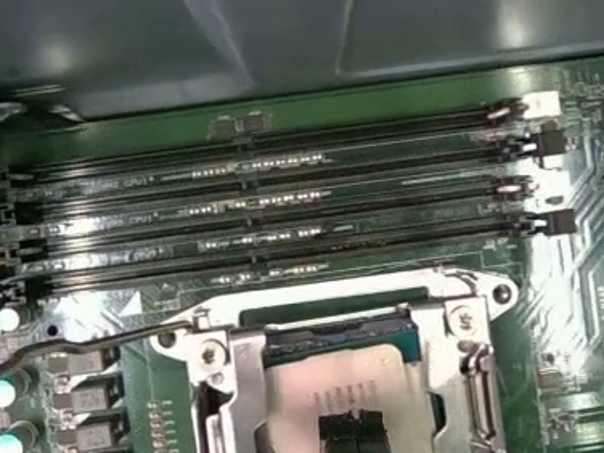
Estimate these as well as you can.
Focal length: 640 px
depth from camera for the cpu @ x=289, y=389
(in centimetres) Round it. The camera is 17 centimetres from the cpu @ x=289, y=389.
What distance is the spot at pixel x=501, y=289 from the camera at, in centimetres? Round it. It's 18 centimetres away.
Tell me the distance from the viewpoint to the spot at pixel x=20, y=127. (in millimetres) Roughly 176 millimetres.
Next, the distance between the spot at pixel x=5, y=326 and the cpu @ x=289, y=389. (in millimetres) Best guess: 78 millimetres.
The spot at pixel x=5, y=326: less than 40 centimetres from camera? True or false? True
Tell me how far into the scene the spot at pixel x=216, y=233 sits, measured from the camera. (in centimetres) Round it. That's 18 centimetres.
